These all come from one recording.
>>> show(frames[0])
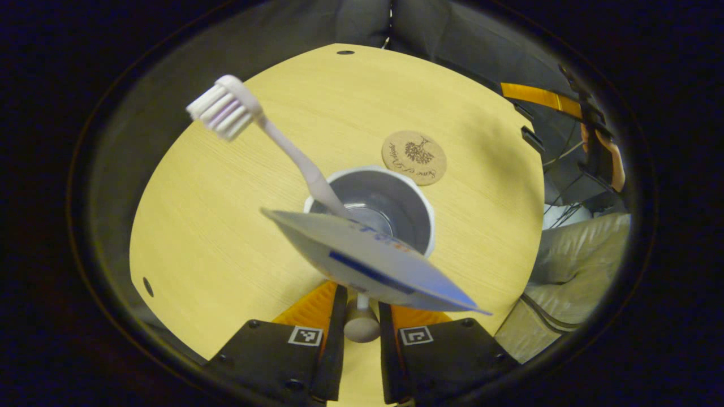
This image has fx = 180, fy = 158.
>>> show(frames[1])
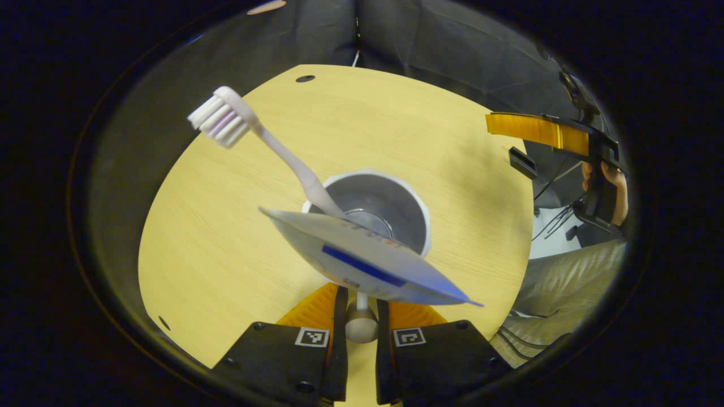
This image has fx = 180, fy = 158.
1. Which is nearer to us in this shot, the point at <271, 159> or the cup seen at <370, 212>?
cup seen at <370, 212>
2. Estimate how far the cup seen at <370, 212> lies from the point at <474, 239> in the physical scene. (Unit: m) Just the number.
0.160
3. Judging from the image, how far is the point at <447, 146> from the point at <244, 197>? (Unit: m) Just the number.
0.367
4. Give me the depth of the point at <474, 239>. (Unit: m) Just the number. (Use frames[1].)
0.217
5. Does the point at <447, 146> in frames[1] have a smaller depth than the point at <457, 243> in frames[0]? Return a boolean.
False
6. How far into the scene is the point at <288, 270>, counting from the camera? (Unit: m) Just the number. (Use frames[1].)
0.216
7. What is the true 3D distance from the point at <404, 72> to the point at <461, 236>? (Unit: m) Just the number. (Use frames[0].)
0.407
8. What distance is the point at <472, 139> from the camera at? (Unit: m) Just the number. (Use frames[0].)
0.238
